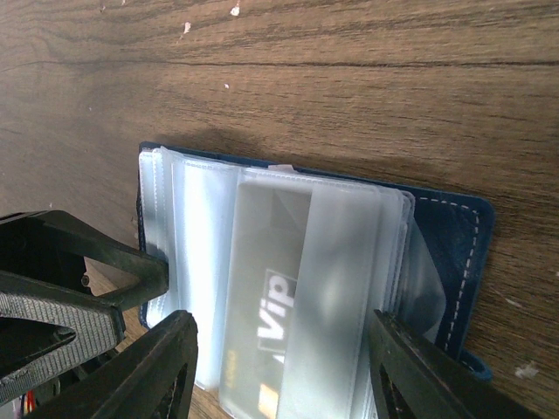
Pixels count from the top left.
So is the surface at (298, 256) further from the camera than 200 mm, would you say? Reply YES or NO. NO
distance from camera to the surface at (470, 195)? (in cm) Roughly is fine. The surface at (470, 195) sits about 9 cm away.
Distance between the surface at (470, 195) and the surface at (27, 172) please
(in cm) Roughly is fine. About 37 cm, straight-line.
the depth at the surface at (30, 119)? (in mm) The surface at (30, 119) sits about 311 mm away.
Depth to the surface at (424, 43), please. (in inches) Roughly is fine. Roughly 4 in.
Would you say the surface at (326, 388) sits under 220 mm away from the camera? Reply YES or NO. YES
